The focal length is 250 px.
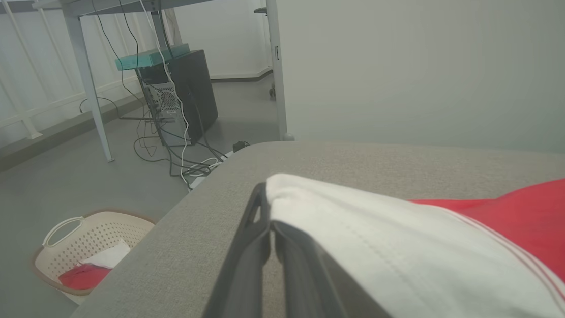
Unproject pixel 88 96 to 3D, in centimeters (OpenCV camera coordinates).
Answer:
(-99.0, -31.9, 123.7)

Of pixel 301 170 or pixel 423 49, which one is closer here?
pixel 301 170

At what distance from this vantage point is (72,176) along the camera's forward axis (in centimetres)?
132.0

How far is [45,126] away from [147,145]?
3.297ft

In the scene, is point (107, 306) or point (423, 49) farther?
point (423, 49)

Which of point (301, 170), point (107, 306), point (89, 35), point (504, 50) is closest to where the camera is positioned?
point (107, 306)

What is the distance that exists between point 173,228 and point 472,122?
0.718 meters

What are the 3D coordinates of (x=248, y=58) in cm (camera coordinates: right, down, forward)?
(-39.8, -116.2, 292.2)

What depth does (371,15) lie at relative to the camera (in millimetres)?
600

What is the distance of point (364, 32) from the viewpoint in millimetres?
622

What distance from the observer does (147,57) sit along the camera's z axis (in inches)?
42.19

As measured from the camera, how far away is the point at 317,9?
63.3 centimetres

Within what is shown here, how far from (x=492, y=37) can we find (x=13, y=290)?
146.6cm

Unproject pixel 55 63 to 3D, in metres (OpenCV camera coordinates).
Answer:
(-1.781, -0.754, 1.868)

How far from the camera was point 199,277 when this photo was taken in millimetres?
232

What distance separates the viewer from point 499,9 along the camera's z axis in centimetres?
51.5

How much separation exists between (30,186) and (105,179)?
1.528 feet

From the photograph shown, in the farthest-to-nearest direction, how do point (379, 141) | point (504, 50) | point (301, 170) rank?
1. point (379, 141)
2. point (504, 50)
3. point (301, 170)

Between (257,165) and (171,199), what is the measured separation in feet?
2.479

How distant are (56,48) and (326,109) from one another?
2.299 metres

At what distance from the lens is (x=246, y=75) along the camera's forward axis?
2.995 metres

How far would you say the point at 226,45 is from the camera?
2930 mm

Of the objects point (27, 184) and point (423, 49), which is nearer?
point (423, 49)
